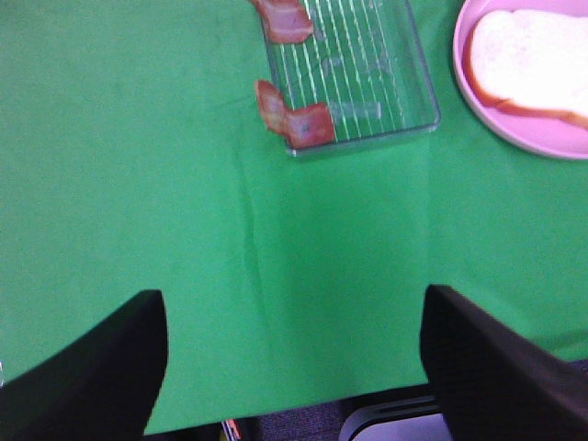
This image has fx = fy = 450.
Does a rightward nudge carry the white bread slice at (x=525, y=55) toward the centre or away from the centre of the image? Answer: away from the centre
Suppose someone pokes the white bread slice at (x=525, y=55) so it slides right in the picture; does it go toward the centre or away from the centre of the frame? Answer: away from the centre
